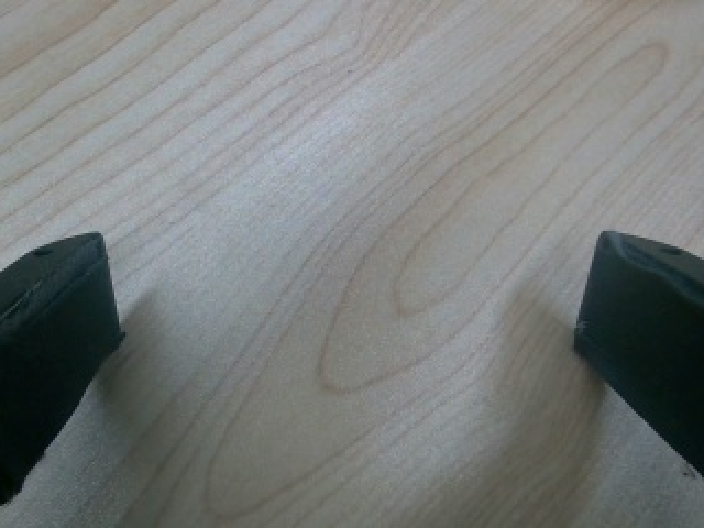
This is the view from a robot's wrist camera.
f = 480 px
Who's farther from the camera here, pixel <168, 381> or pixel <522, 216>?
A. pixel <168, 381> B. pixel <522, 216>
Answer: B
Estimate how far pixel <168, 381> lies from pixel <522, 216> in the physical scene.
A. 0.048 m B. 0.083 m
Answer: B
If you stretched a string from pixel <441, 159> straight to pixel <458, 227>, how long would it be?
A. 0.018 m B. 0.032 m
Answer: A
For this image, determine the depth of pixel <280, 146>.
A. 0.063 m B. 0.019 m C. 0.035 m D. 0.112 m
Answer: D
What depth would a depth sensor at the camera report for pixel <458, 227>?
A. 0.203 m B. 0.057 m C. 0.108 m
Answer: C
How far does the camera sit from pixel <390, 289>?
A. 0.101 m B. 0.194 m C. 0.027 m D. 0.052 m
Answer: A
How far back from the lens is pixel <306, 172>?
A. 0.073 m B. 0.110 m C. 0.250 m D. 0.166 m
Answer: B
